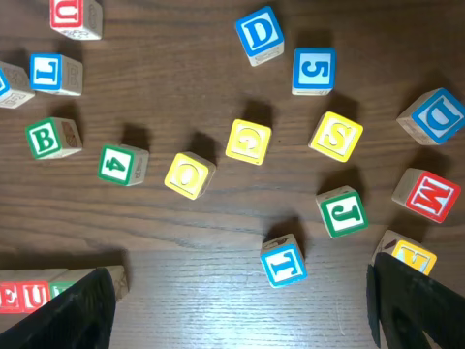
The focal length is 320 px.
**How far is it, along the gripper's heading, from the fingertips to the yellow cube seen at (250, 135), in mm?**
The yellow cube seen at (250, 135) is 163 mm ahead.

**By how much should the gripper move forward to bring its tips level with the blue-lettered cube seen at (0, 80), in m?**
Something like 0.210 m.

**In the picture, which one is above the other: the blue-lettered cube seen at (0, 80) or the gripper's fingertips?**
In the picture, the blue-lettered cube seen at (0, 80) is above the gripper's fingertips.

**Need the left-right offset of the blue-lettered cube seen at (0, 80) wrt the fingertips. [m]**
Looks like 0.207 m to the left.

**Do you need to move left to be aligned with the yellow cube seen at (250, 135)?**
Nope

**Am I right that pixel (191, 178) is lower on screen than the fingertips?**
Nope.

